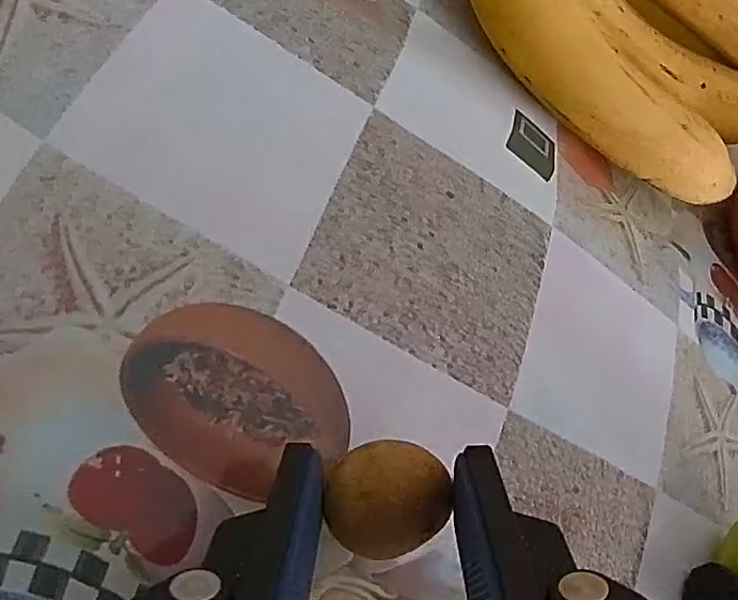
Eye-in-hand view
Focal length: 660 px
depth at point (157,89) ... 151 mm.
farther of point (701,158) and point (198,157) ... Point (701,158).
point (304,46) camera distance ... 179 mm.
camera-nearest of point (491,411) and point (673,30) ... Point (491,411).
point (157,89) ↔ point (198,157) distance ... 21 mm.
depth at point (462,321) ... 175 mm.
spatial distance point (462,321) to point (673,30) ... 181 mm.
